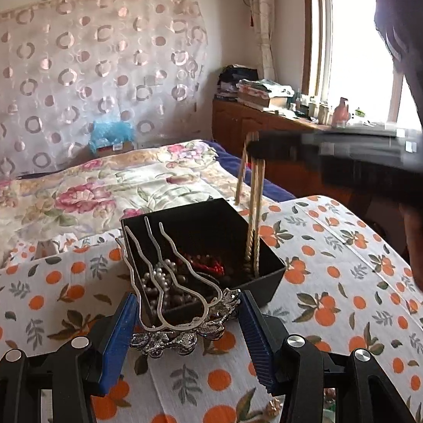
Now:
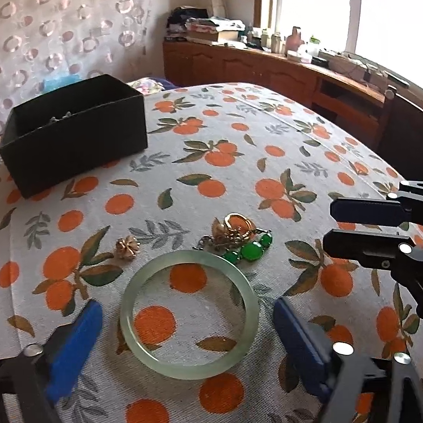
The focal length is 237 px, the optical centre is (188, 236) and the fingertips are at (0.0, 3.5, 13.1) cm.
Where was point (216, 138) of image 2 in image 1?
[319, 290]
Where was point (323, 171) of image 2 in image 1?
[389, 319]
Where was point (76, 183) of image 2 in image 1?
[214, 339]
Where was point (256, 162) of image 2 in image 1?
[349, 318]
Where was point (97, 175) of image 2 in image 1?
[231, 330]
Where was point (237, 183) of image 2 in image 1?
[338, 343]
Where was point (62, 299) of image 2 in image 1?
out of view
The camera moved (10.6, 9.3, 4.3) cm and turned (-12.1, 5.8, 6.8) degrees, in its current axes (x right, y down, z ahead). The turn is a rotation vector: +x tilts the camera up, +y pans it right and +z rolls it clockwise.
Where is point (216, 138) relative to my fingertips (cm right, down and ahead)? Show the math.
Match in image 1: (319, 290)
Lens distortion: too large to triangulate
Estimated depth ≈ 22.9 cm
Right of the camera ≈ 2.9 cm
Down from the camera ≈ -10.2 cm
From the fingertips = (right, down, depth) - fingertips = (2.9, -10.2, 22.9) - (0.0, 3.5, 13.1) = (2.9, -13.7, 9.8) cm
Would closing now pinch that exact spot? no
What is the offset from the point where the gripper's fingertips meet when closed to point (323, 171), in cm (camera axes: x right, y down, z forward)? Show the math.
Match in image 1: (389, 319)
Lens distortion: too large to triangulate
Estimated depth ≈ 20.2 cm
Right of the camera ≈ 13.4 cm
Down from the camera ≈ -6.5 cm
From the fingertips = (right, down, depth) - fingertips = (13.4, -6.5, 20.2) - (0.0, 3.5, 13.1) = (13.4, -10.0, 7.1) cm
Would closing now pinch that exact spot? no
